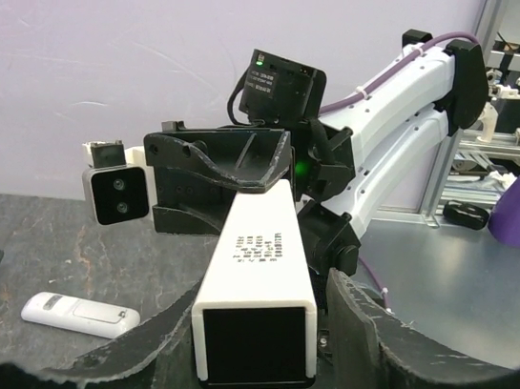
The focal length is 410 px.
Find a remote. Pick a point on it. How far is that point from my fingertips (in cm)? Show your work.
Where the fingertips would meet: at (274, 283), depth ≈ 14.9 cm
Remote: at (103, 319), depth ≈ 49.8 cm
Forward = object depth − fingertip depth = 49.8 − 14.9 = 34.9 cm
Right of the fingertips ≈ -21.3 cm
Down from the fingertips ≈ 9.1 cm
Distance = √(forward² + right² + down²) = √(34.9² + (-21.3)² + 9.1²) = 41.9 cm
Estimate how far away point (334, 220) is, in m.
0.495
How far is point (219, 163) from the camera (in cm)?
25.8
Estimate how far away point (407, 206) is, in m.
0.856
